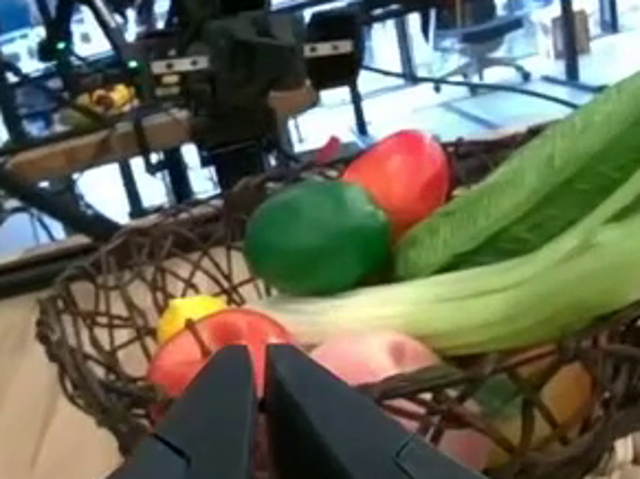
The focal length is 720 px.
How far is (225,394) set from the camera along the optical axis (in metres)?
0.084

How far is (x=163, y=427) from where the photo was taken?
0.245ft

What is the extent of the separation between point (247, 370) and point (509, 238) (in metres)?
0.253

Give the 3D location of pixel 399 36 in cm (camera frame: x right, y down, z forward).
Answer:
(45.8, -123.9, 455.8)

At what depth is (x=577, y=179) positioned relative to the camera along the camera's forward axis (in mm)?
297

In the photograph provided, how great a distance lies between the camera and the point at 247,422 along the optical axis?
0.078 meters

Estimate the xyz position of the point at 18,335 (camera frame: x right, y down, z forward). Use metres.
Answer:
(-0.284, 0.090, 0.639)

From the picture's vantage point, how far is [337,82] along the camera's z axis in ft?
2.058

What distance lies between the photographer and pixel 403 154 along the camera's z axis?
0.476 metres

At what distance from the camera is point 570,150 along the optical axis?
30.3 cm

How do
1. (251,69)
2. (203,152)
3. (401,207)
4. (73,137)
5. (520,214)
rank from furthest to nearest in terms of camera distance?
1. (73,137)
2. (203,152)
3. (251,69)
4. (401,207)
5. (520,214)

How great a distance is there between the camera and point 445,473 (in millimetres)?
69

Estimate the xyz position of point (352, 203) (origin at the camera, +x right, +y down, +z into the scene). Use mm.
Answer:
(17, -20, 417)

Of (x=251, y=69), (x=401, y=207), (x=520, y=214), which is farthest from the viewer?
(x=251, y=69)

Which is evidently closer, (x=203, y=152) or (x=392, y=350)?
(x=392, y=350)

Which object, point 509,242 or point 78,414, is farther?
point 78,414

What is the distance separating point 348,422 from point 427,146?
41.5cm

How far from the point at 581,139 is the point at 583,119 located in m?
0.013

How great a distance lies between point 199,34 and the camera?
0.594m

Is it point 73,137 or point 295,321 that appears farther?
point 73,137

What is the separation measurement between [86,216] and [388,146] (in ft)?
1.274

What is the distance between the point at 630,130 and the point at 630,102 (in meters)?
0.012
